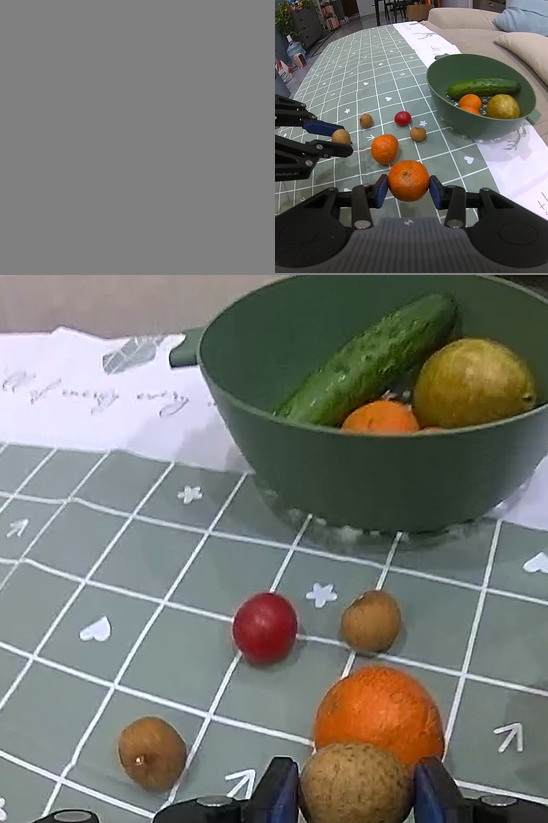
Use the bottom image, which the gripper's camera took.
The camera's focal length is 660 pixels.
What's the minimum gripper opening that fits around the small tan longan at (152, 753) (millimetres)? 27 millimetres
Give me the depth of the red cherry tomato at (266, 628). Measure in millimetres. 264 millimetres
